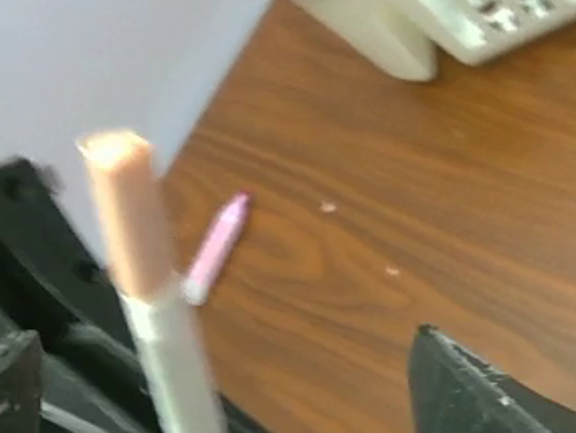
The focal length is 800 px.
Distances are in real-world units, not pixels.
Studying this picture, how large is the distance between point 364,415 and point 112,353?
12.57 inches

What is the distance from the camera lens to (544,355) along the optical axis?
43.5 cm

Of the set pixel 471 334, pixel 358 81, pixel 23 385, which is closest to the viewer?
pixel 23 385

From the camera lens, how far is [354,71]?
649mm

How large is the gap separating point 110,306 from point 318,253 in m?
0.378

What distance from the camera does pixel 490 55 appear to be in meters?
0.542

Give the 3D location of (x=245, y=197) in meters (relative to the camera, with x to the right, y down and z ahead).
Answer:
(-0.036, -0.015, 0.653)

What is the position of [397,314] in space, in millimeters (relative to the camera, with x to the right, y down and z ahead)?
(69, 63, 510)

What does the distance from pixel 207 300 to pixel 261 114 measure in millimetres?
176

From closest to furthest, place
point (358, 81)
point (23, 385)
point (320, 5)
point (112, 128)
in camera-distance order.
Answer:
point (23, 385), point (320, 5), point (358, 81), point (112, 128)

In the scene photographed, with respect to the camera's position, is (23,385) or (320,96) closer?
(23,385)

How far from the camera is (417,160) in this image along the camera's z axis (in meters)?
0.561

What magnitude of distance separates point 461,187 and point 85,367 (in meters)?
0.369

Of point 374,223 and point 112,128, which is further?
point 112,128

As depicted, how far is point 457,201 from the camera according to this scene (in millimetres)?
522

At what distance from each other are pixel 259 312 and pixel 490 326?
0.187 meters

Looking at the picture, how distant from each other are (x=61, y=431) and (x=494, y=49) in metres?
0.426

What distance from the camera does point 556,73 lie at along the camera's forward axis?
51.9 centimetres

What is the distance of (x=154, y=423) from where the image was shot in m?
0.185

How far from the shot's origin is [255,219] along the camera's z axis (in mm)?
643

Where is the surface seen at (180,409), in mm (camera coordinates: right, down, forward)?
(-23, 41, 166)

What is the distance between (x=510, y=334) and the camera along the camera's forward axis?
1.487 feet
